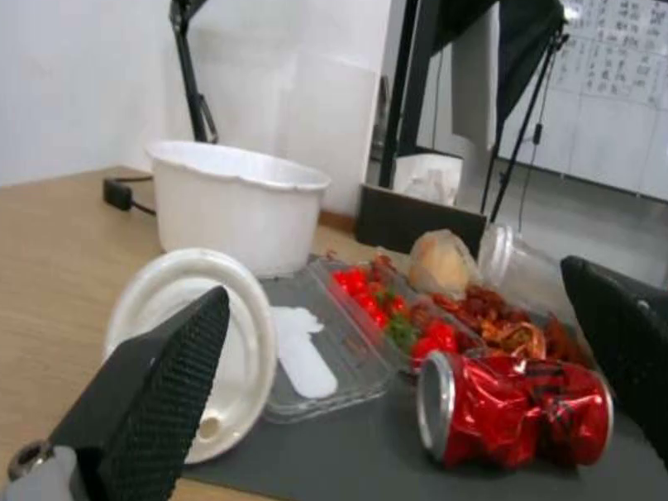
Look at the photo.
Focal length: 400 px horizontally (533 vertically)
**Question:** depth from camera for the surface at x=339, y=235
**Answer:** 0.730m.

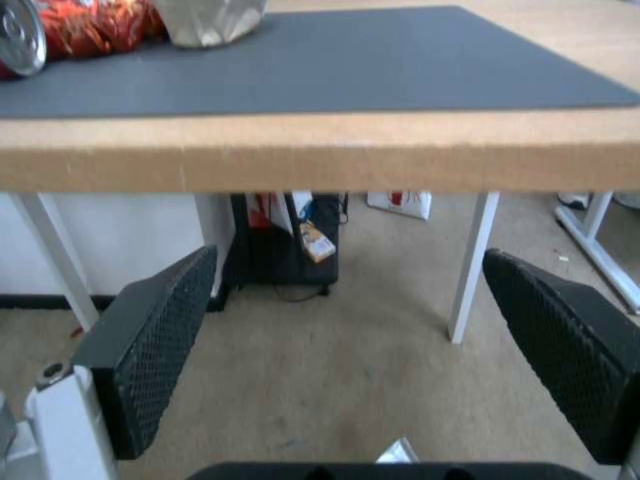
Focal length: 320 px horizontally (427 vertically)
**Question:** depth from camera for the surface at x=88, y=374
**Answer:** 0.064m.

